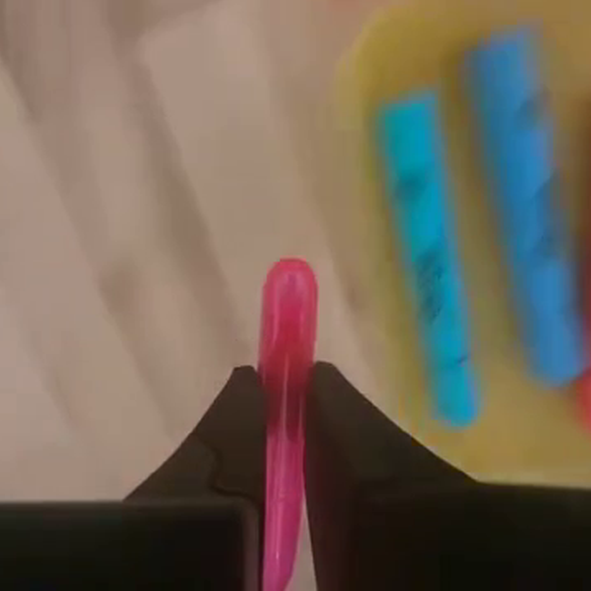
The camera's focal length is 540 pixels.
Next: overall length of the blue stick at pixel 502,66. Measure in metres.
0.118 metres

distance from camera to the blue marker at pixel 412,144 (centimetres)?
17.1 centimetres

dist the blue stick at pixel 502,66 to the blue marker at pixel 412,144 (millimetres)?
34 millimetres

